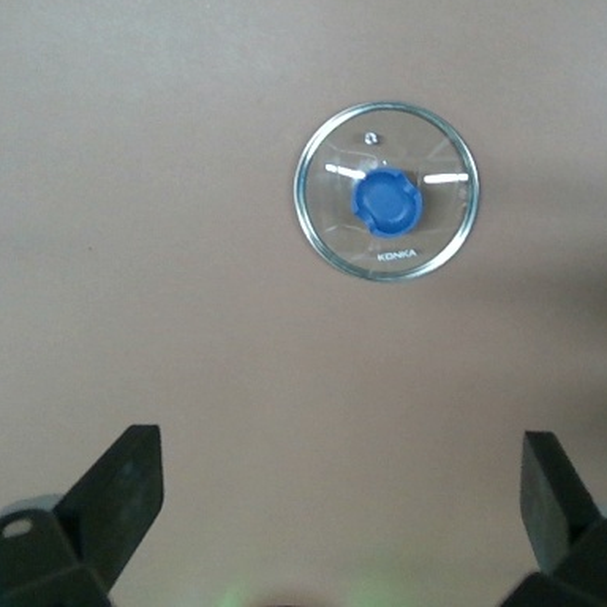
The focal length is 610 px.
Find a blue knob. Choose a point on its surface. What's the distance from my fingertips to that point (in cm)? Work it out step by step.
Where the fingertips would meet: pixel (342, 466), depth ≈ 16.4 cm
Blue knob: pixel (384, 196), depth ≈ 51.6 cm
Ahead = object depth − fingertip depth = 51.6 − 16.4 = 35.2 cm
Right of the fingertips ≈ 1.3 cm
Down from the fingertips ≈ -9.4 cm
Total distance = √(ahead² + right² + down²) = √(35.2² + 1.3² + (-9.4)²) = 36.5 cm
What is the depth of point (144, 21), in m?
0.55
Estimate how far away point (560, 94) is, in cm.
56.3
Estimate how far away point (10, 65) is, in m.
0.56
